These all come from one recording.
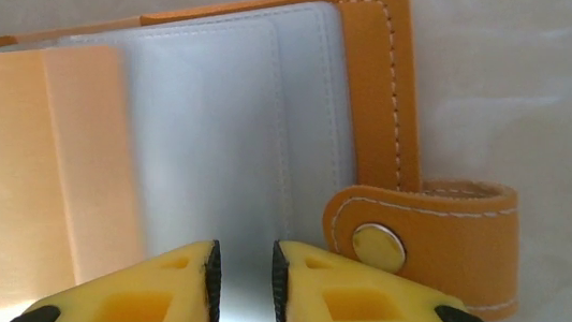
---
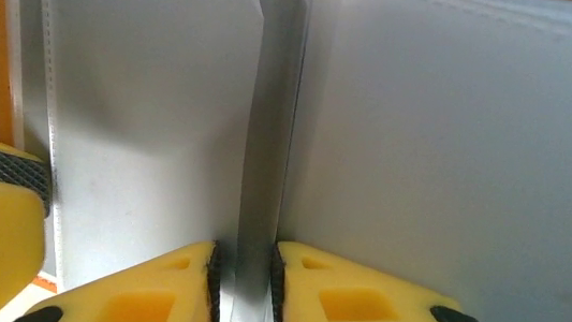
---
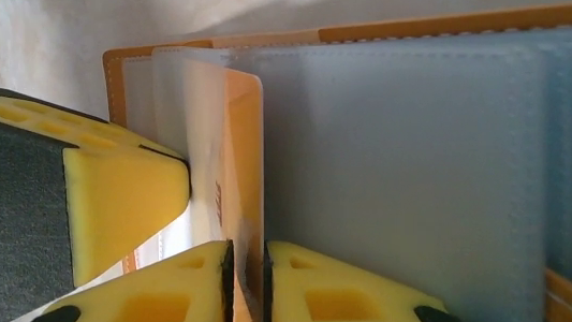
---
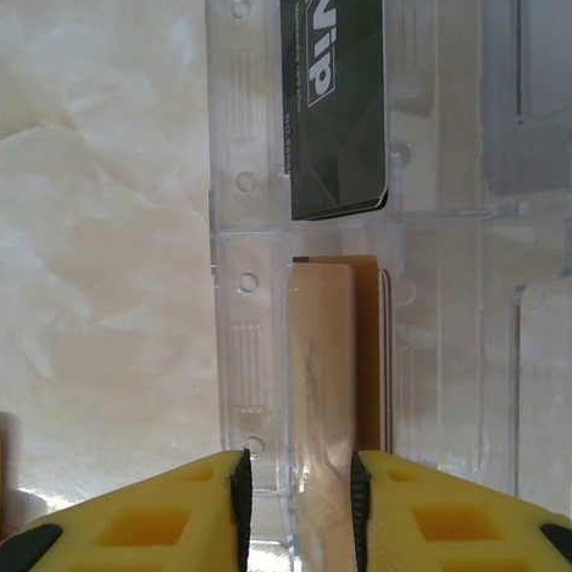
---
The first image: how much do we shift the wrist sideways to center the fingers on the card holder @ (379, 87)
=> 1.0 inches to the right
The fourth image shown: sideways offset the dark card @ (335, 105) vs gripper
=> 0.3 inches to the right
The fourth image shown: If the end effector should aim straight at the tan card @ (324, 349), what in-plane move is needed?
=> 0.2 inches to the right, 0.6 inches up
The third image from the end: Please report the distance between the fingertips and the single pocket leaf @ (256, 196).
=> around 0.6 inches
